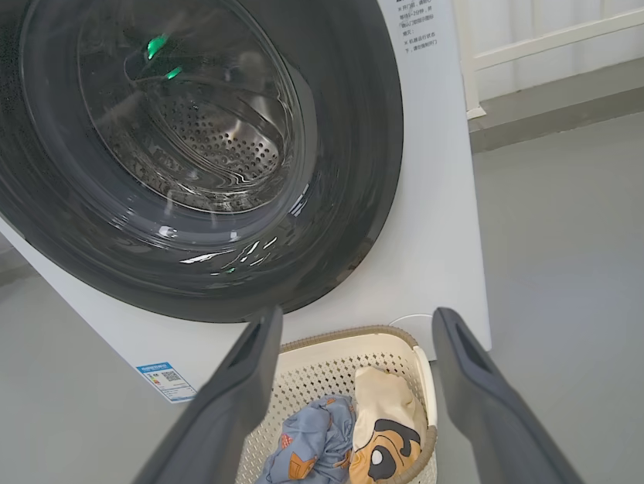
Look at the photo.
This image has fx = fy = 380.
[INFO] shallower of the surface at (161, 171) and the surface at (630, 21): The surface at (161, 171)
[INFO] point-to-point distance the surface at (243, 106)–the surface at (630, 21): 120.8 cm
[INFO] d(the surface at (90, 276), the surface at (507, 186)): 90.4 cm
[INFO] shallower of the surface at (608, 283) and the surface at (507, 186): The surface at (608, 283)
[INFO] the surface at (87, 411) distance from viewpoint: 78.9 cm
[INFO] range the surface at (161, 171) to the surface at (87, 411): 59.1 cm
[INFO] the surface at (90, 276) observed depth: 49.5 cm
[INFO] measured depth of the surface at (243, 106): 43.5 cm
